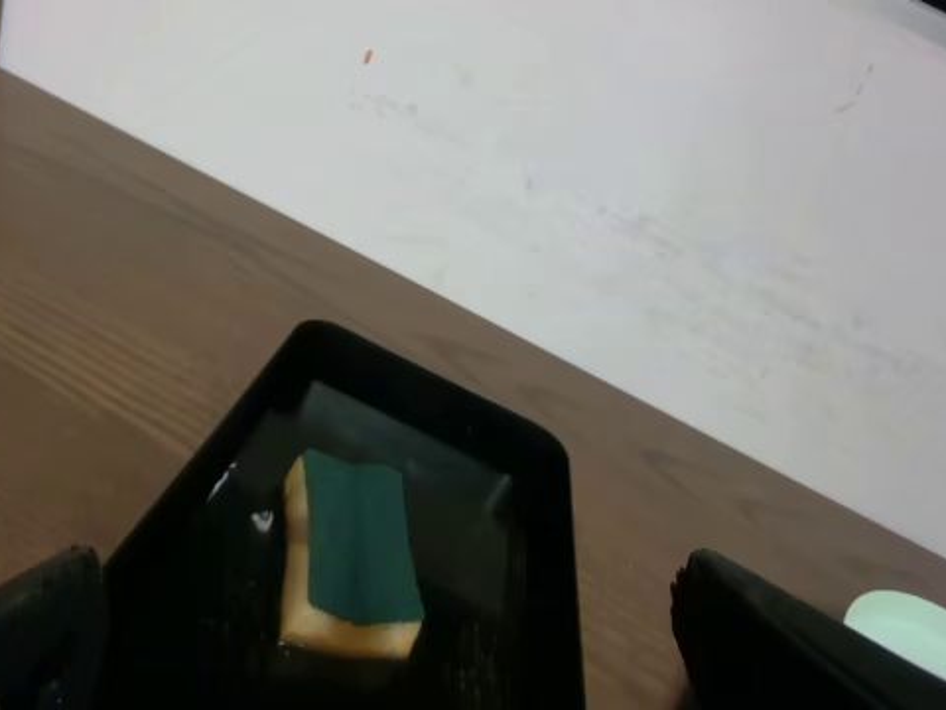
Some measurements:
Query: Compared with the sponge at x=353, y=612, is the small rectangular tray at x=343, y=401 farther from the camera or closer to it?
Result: farther
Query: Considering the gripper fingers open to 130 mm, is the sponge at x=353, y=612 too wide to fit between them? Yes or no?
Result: no
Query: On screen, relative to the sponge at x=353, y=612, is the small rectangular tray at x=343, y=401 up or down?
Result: up
